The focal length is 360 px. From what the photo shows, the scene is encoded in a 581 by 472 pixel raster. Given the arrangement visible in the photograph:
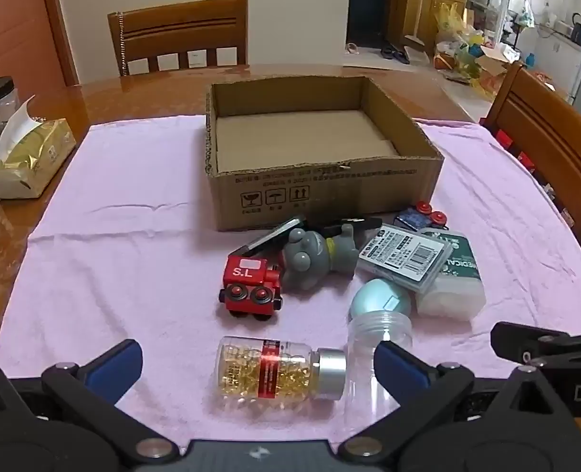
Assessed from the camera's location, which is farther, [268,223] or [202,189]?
[202,189]

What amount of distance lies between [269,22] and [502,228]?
2026 mm

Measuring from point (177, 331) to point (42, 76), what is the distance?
2.12 metres

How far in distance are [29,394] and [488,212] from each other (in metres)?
0.48

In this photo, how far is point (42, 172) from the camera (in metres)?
0.40

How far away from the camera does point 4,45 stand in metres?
1.16

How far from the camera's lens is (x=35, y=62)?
146.0 centimetres

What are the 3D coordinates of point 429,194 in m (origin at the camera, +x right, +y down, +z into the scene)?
(0.161, -0.049, 0.388)

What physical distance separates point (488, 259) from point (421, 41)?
150.02 inches

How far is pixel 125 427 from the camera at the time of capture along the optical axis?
2.32 inches

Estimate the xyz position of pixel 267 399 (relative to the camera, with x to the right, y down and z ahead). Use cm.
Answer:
(-1.6, 12.5, 25.3)

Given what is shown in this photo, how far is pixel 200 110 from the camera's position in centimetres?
56.3

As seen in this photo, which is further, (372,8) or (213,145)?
(372,8)

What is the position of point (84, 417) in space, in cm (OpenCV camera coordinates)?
(-4.4, 3.9, 5.9)

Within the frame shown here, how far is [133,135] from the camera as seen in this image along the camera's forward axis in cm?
50.5

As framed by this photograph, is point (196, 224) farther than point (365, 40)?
No

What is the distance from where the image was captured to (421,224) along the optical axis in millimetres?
359

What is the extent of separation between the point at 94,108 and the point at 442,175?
2.049ft

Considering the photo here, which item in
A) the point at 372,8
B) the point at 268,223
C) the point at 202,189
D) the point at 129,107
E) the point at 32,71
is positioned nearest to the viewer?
the point at 268,223

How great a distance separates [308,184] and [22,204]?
39.6 centimetres

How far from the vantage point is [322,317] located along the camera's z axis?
308mm

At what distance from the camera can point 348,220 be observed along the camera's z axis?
1.189ft

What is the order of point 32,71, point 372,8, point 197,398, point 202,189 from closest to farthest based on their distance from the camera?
1. point 197,398
2. point 202,189
3. point 32,71
4. point 372,8
